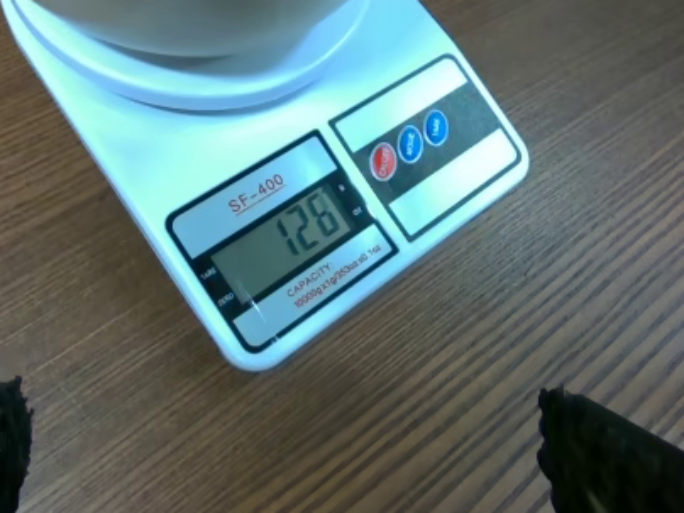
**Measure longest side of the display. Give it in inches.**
1.9 inches

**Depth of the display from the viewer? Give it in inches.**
7.8 inches

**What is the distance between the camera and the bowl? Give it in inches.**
5.5 inches

